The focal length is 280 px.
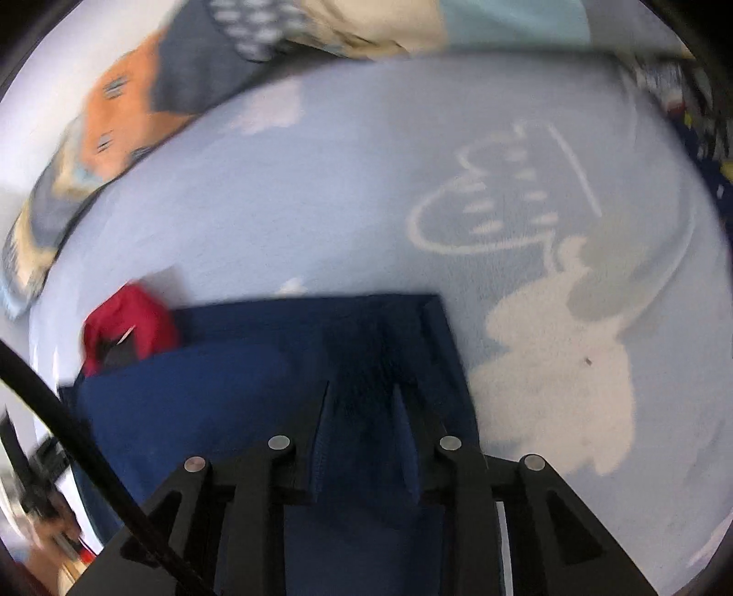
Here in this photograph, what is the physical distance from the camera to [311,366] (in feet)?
0.434

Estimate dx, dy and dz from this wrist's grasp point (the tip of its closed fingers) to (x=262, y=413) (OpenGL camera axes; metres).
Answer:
(-0.051, -0.014, -0.002)

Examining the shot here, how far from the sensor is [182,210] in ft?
0.616

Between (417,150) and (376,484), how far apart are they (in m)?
0.177

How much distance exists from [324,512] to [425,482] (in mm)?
78

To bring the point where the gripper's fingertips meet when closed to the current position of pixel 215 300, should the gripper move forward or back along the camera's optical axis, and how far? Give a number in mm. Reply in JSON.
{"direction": "forward", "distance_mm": 34}

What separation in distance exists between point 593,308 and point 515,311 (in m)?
0.047

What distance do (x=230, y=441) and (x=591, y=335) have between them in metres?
0.195

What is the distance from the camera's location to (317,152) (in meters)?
0.158

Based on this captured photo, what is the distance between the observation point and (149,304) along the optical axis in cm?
15.5

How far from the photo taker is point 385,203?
0.142 meters

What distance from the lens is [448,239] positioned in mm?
131

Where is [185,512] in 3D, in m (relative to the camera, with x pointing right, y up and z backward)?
(-0.041, -0.047, -0.044)

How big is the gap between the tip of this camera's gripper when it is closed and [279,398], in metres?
0.042

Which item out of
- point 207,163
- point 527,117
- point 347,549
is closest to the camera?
point 347,549

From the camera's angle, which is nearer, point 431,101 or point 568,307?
point 568,307

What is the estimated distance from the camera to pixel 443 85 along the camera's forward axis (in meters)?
0.142

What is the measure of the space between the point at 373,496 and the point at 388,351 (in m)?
0.071

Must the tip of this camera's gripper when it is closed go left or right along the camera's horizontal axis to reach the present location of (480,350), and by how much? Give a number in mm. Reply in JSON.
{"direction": "right", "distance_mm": 54}

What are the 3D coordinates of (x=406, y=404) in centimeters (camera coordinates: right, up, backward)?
(1.7, -3.3, -10.0)

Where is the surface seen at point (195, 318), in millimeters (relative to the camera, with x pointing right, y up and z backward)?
(-106, -3, -161)

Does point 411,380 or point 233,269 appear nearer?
point 411,380

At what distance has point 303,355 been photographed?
13.4 centimetres

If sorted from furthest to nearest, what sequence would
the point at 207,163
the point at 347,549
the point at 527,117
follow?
the point at 207,163 → the point at 527,117 → the point at 347,549

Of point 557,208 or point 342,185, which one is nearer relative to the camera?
point 557,208

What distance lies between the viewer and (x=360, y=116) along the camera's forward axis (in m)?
0.154
